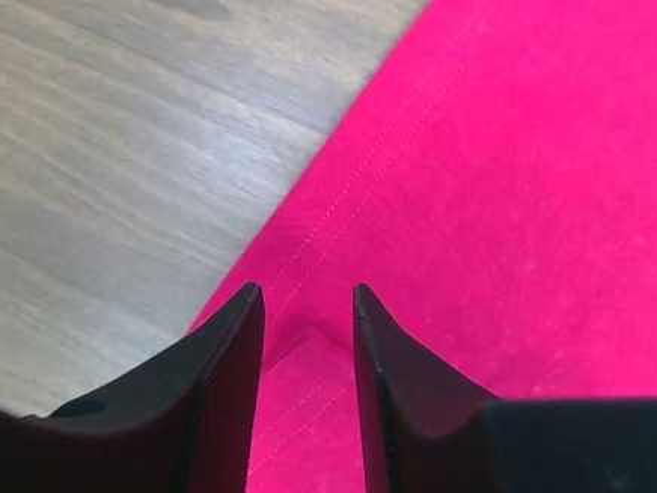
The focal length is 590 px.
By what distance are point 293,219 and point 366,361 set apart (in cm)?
9.9

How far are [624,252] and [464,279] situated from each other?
5.2cm

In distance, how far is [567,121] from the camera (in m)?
0.19

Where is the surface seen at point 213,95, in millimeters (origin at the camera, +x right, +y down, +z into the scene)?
(-38, -49, 192)

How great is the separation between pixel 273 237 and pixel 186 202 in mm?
31

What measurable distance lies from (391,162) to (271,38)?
0.183ft

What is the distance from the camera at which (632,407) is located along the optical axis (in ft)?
0.11

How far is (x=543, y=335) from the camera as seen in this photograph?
193 millimetres

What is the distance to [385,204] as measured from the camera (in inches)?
7.53

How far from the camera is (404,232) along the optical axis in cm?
19.2

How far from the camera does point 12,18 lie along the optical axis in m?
0.19

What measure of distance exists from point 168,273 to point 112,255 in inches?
0.78

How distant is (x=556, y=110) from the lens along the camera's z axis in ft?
0.61

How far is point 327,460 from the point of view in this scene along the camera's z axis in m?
0.20

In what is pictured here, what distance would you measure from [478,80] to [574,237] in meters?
0.06

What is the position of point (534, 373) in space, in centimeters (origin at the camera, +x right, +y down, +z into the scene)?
(6.8, 4.1, 19.5)

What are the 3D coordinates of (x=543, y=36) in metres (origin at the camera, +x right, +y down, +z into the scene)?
(0.068, -0.067, 0.184)

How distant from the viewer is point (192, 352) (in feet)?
0.33
